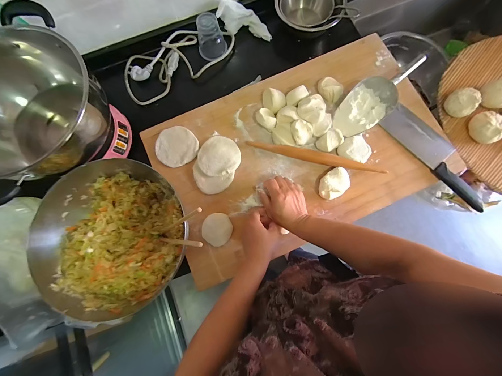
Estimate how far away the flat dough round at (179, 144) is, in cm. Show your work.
Opposite edges: (154, 147), (199, 147)
Physical size ≈ 10.5 cm
Size in pixels = 199 - 154 = 45 px
Focal length ≈ 220 px
Distance = focal length · physical size / size in pixels = 220 · 10.5 / 45 = 51.3 cm
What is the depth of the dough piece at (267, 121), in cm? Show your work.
Opposite edges: (255, 112), (275, 126)
Physical size ≈ 5.6 cm
Size in pixels = √((275 - 255)² + (126 - 112)²) = 24 px
Distance = focal length · physical size / size in pixels = 220 · 5.6 / 24 = 51.3 cm
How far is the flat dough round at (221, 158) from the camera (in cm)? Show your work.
Opposite edges: (197, 156), (241, 155)
Physical size ≈ 10.2 cm
Size in pixels = √((241 - 197)² + (156 - 155)²) = 44 px
Distance = focal length · physical size / size in pixels = 220 · 10.2 / 44 = 51.0 cm
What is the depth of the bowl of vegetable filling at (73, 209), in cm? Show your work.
Opposite edges: (105, 159), (105, 323)
Physical size ≈ 32.3 cm
Size in pixels = 323 - 159 = 164 px
Distance = focal length · physical size / size in pixels = 220 · 32.3 / 164 = 43.3 cm
